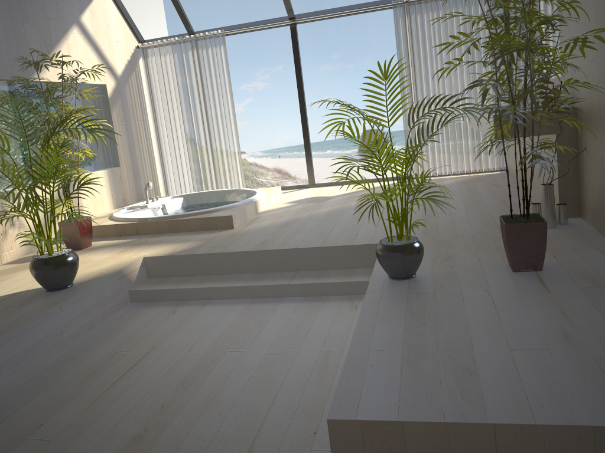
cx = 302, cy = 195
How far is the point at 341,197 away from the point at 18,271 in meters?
3.13

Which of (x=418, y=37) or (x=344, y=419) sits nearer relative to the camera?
(x=344, y=419)

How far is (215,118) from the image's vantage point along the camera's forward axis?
22.3 feet

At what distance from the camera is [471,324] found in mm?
2158

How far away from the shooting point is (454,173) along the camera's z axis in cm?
630

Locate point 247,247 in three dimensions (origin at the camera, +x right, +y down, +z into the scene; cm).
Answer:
(-41, 40, 395)

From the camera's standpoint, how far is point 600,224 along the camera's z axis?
322 centimetres

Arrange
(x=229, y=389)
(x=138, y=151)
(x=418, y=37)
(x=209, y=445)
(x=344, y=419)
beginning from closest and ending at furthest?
1. (x=344, y=419)
2. (x=209, y=445)
3. (x=229, y=389)
4. (x=418, y=37)
5. (x=138, y=151)

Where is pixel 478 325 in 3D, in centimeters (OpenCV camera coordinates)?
(72, 54, 214)

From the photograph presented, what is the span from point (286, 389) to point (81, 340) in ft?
5.08

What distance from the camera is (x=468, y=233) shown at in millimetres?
3577

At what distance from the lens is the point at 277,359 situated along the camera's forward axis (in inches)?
104

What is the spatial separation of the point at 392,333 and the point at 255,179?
14.7 m

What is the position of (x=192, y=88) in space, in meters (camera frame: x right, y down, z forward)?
(-1.41, -1.38, 6.74)

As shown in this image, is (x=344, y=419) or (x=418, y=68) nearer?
(x=344, y=419)

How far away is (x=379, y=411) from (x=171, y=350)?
1.62 meters

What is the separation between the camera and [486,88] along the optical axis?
7.71 ft

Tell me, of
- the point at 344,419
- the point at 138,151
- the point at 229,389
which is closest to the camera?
the point at 344,419

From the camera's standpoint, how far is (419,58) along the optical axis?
6.10 meters

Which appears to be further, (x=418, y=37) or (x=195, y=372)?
(x=418, y=37)

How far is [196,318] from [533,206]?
7.88ft

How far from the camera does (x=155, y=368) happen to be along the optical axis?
2708 millimetres

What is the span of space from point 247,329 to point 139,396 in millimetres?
787
